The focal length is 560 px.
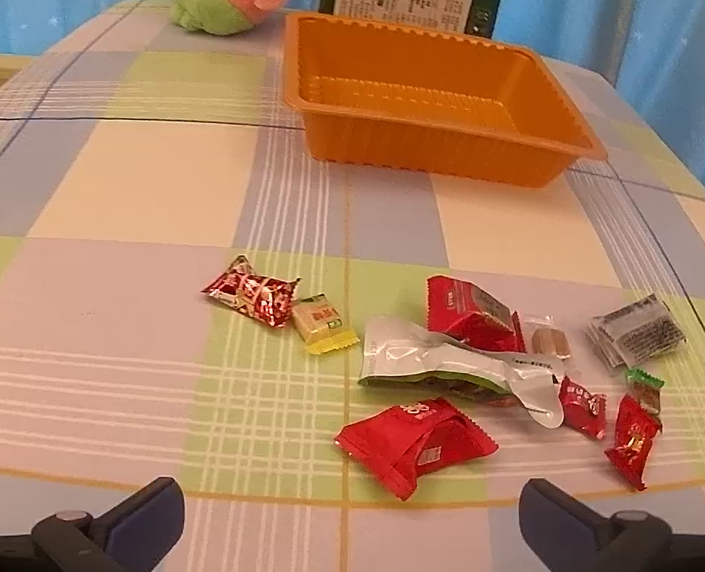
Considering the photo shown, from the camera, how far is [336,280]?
0.356 metres

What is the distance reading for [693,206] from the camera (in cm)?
54.2

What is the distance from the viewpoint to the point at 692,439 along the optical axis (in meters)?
0.302

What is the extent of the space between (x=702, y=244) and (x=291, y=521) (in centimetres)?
48.1

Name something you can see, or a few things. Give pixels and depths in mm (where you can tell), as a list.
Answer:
- yellow candy (321, 324): 308 mm
- white-green pouch (444, 361): 288 mm
- empty orange tray (437, 131): 422 mm
- clear dark-print packet (636, 327)
- red packet (416, 445): 244 mm

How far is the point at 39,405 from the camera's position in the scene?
251 millimetres

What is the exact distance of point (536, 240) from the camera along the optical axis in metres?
0.428

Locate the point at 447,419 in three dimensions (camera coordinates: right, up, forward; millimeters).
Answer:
(45, -63, 258)

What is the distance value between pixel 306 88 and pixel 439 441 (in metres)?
0.398

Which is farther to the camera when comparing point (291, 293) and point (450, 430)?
point (291, 293)

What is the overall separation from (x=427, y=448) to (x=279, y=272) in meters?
0.153

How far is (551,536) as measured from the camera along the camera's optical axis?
111 millimetres

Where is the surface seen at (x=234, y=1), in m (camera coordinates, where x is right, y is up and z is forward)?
(-0.139, 0.346, 0.604)

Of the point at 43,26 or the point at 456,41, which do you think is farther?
the point at 43,26

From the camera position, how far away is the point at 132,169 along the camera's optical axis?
1.348ft

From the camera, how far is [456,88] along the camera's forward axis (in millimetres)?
584

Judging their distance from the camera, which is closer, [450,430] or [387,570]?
[387,570]

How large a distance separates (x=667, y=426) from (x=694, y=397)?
1.74 inches
